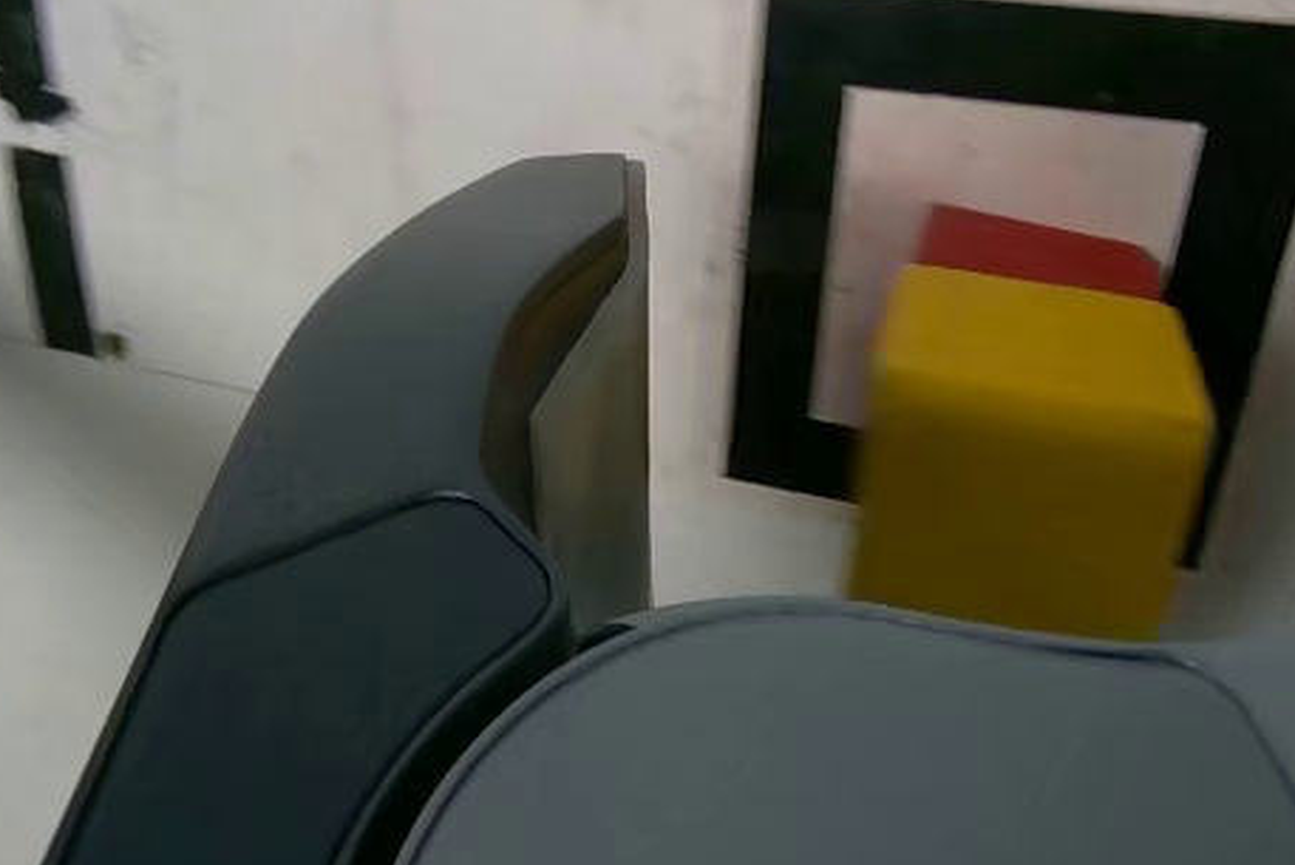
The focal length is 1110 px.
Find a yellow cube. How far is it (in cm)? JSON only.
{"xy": [1027, 449], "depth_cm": 13.7}
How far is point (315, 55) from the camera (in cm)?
23.9
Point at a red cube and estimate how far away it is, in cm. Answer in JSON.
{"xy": [1041, 248], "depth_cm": 19.6}
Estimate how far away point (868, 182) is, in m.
0.211
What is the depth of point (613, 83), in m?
0.220
